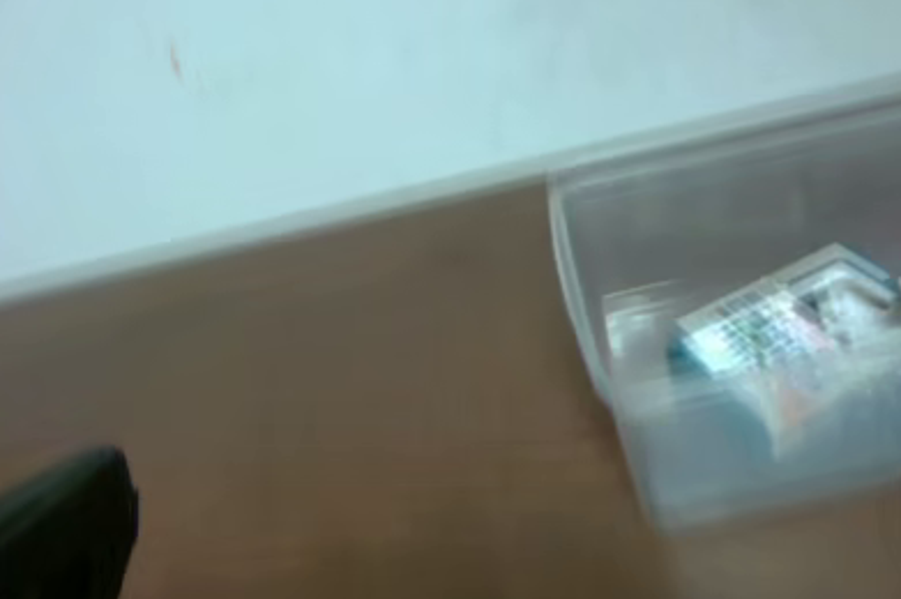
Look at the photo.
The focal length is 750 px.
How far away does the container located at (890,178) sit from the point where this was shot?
456 millimeters.
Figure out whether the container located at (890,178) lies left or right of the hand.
Right.
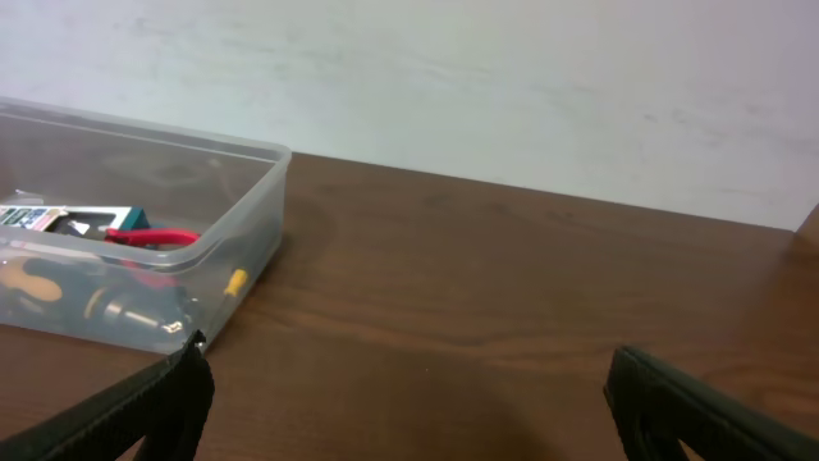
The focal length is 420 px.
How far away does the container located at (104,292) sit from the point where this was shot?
251 millimeters.
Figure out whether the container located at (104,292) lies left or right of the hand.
Left.
